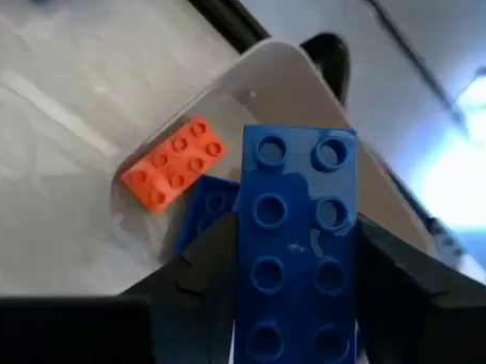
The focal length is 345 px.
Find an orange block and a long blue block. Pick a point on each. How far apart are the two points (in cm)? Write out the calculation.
Orange block: at (172, 165), depth ≈ 20.6 cm
Long blue block: at (295, 232), depth ≈ 9.0 cm
Gap across the image ≈ 6.3 cm
Depth gap = 20.6 - 9.0 = 11.6 cm
Straight-line distance = √(gap across the image² + depth gap²) = √(6.3² + 11.6²) = 13.2 cm
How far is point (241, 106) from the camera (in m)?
0.261
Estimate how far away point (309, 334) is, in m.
0.087
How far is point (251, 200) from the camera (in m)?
0.092
